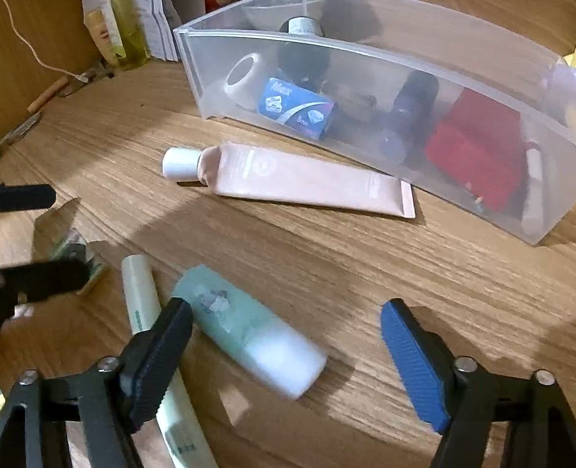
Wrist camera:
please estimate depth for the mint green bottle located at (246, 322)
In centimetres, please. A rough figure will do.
11 centimetres
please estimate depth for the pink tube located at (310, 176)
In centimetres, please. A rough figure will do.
16 centimetres
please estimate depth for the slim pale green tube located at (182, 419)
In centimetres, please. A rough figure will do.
9 centimetres
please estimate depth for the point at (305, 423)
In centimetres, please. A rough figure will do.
10 centimetres
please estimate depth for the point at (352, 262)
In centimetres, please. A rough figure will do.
14 centimetres
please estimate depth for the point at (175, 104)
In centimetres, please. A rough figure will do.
24 centimetres
